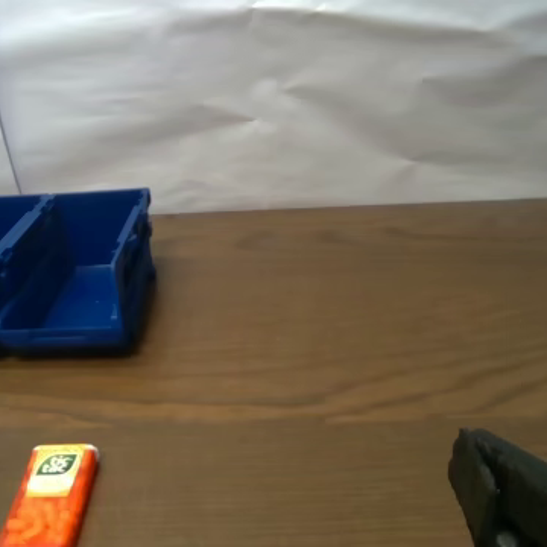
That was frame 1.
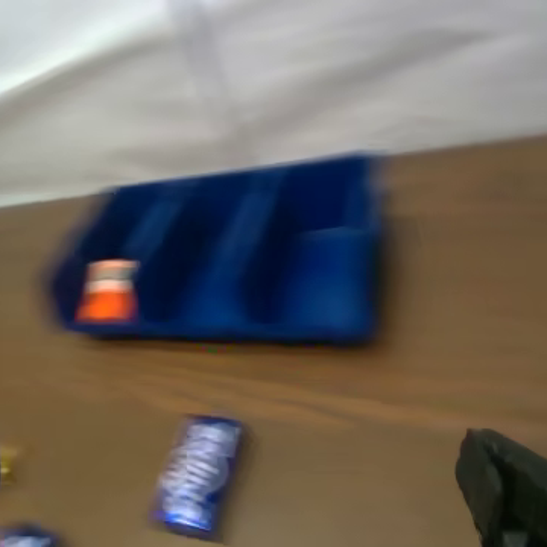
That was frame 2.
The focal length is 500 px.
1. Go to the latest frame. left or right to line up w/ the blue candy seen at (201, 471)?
Left, judging by the image.
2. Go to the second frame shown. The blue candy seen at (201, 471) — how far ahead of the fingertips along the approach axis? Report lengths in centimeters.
15.2 cm from the fingertips.
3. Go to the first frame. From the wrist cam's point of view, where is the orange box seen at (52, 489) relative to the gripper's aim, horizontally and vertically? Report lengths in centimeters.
Slide 9.5 cm left and 15.2 cm down.
